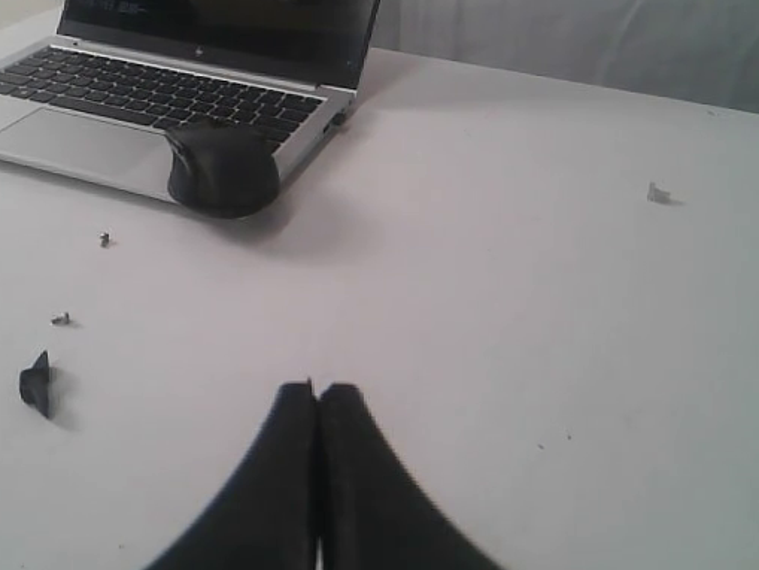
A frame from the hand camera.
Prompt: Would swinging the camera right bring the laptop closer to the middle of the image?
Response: no

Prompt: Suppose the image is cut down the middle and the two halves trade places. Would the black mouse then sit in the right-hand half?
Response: yes

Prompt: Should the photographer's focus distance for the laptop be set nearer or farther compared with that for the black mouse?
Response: farther

